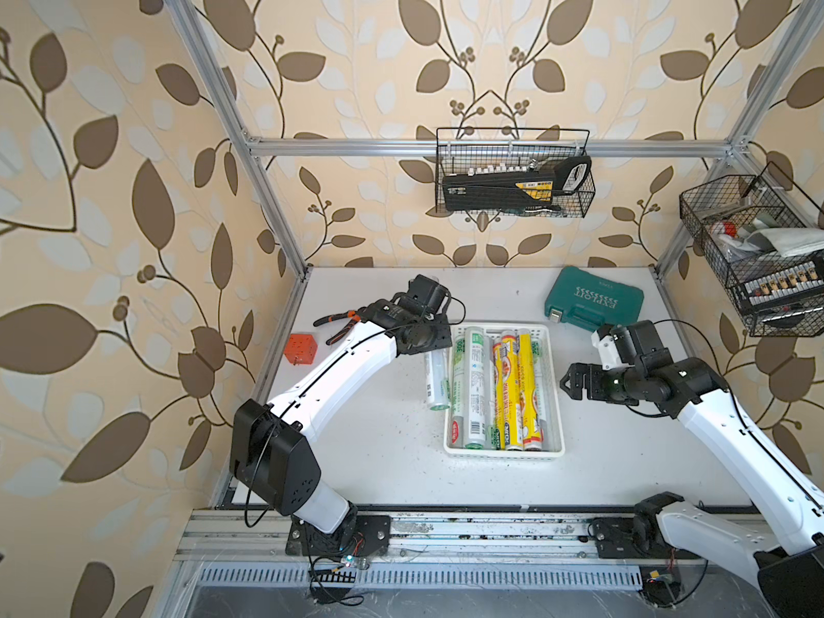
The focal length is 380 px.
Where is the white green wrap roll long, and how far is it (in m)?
(475, 416), 0.833 m
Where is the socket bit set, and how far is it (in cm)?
(805, 278), 66.8 cm
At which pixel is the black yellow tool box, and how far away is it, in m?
(537, 183), 0.822 m
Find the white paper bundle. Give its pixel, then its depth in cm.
(789, 242), 64.4 cm
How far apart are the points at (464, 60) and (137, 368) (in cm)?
86.2
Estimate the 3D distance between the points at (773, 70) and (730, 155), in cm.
18.3
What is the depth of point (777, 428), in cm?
82.7
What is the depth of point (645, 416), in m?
0.660
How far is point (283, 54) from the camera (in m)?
0.796
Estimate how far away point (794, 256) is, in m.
0.628
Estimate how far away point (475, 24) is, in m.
0.757
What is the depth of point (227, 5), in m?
0.741
